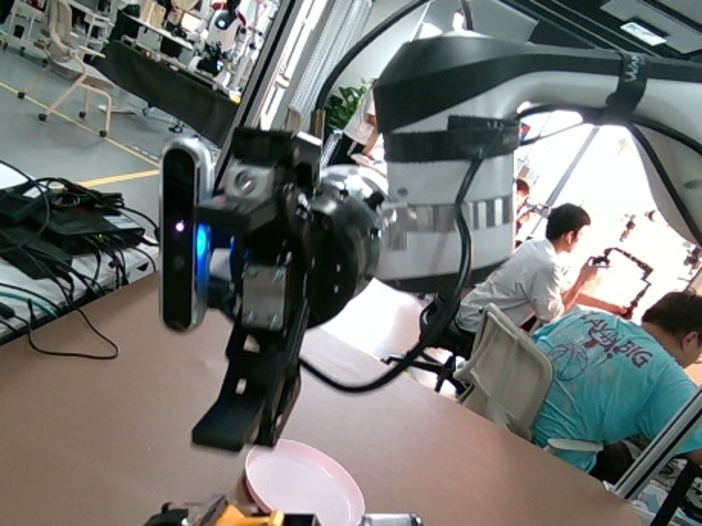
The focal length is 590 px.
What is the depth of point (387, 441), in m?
1.091
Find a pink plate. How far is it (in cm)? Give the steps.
Location: (291, 476)
Opposite edges: (244, 461), (364, 508)
Size in pixels = √((364 - 244)² + (508 - 461)²) = 129 px
Actual size ≈ 18.5 cm
Depth = focal length · actual size / size in pixels = 590 · 18.5 / 129 = 84.6 cm
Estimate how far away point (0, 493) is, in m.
0.609
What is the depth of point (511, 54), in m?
0.353
